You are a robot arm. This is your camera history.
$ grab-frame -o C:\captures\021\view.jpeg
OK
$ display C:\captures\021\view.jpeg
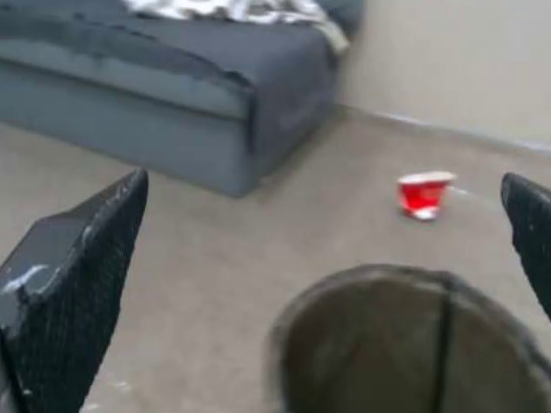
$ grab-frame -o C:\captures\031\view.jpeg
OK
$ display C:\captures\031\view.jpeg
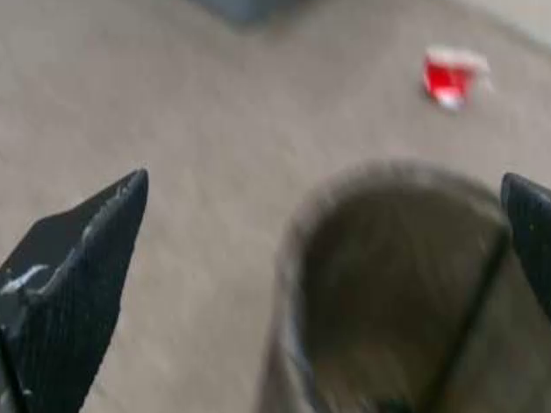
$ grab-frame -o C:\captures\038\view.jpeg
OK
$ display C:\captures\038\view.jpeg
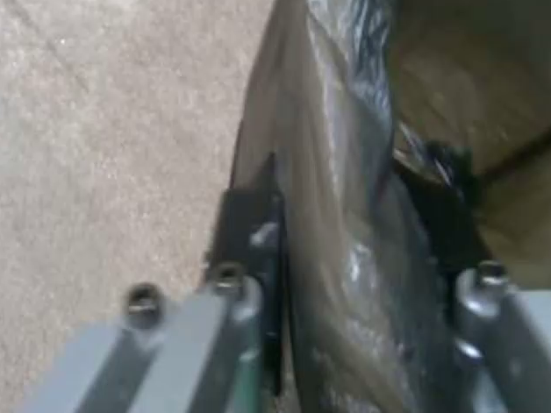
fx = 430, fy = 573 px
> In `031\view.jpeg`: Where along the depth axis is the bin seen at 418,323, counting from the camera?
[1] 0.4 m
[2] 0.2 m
1
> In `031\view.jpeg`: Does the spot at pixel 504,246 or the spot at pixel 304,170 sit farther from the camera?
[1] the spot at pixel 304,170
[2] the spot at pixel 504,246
1
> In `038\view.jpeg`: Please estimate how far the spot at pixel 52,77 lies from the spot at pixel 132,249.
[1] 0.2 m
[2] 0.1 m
2
